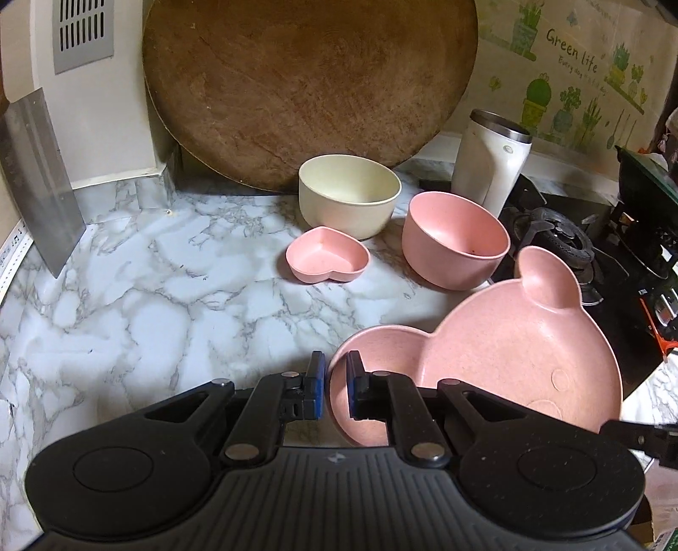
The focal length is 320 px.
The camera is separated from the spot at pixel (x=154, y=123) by 282 millimetres.
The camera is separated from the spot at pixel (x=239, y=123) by 300 millimetres.
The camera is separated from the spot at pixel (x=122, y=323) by 233 millimetres.
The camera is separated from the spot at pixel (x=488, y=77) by 438 millimetres.
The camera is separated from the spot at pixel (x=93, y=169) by 282 millimetres.
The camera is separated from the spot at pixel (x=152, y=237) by 314 millimetres.
